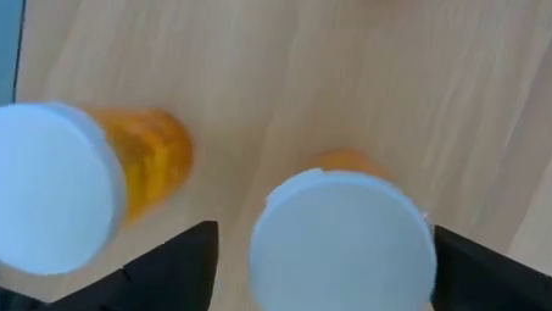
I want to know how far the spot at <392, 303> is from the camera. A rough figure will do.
9 centimetres, roughly.

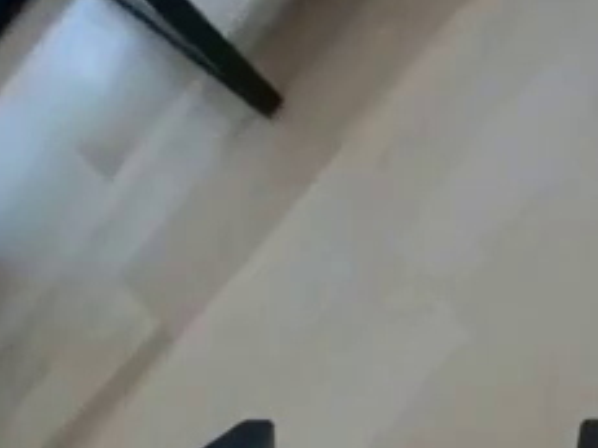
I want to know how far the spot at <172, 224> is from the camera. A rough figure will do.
37 centimetres, roughly.

